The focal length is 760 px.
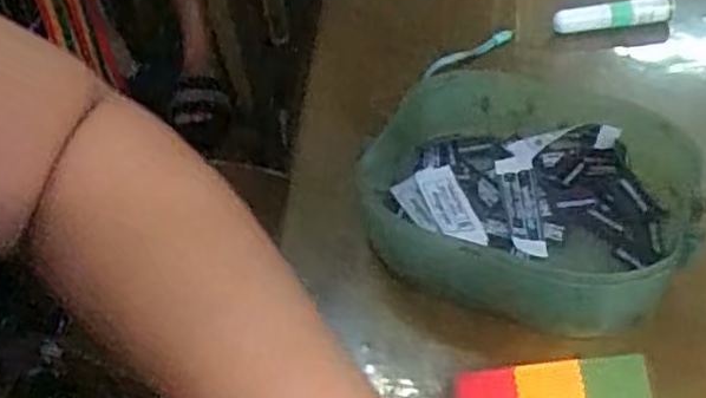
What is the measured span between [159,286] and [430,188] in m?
0.17

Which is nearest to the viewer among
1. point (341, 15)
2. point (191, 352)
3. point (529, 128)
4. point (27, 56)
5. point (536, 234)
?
point (191, 352)

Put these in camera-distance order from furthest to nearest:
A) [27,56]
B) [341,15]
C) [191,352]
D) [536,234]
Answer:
[341,15] > [536,234] > [27,56] > [191,352]

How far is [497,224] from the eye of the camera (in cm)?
39.0

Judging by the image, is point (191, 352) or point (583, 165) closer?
point (191, 352)

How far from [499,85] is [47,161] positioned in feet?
0.80

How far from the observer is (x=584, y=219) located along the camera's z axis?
1.305 ft

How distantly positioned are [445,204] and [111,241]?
17.8cm

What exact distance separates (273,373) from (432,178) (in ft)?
0.60

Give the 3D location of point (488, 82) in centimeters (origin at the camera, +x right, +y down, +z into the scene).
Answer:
(7.8, -6.7, 43.0)

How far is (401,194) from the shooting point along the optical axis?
41.9 centimetres

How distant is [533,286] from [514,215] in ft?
0.21

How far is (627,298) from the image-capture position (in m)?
0.32

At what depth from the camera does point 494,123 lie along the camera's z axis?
443mm

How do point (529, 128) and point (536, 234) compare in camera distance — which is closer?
point (536, 234)

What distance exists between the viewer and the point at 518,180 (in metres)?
0.40

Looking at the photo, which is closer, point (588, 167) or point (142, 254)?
point (142, 254)

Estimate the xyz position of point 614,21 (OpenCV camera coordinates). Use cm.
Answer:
(18.9, -12.8, 53.6)

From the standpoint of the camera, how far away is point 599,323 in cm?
34.0

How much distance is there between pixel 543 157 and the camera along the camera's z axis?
427 mm

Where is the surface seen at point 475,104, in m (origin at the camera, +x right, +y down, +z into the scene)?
(0.071, -0.055, 0.438)

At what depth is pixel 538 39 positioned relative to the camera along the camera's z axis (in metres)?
0.55

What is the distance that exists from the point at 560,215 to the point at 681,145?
0.08m
